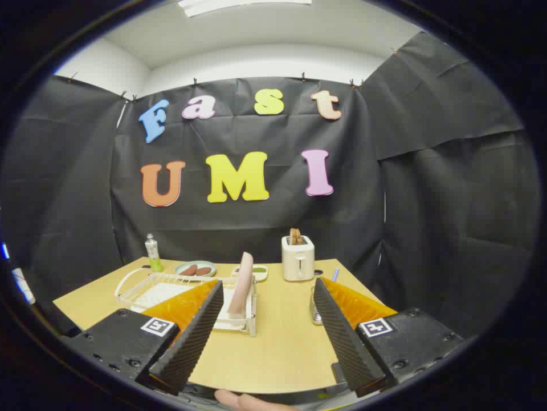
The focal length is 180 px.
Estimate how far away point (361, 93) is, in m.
0.954
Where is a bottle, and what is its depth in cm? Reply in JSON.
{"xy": [151, 244], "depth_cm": 69.2}
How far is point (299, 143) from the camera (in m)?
0.989
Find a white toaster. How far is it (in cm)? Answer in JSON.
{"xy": [298, 253], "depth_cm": 65.8}
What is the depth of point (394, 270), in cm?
83.5
